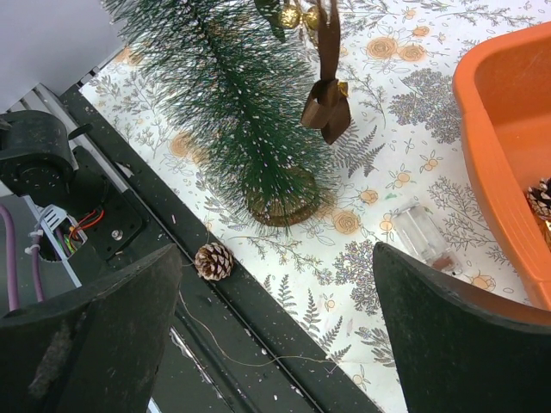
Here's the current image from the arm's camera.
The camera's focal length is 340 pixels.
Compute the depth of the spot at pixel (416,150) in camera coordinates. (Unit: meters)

0.387

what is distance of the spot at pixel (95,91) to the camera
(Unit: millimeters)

570

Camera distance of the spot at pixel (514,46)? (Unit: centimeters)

28.7

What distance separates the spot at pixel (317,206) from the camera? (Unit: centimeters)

37.8

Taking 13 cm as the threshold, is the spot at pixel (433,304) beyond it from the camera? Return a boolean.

False

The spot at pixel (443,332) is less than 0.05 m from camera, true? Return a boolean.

False

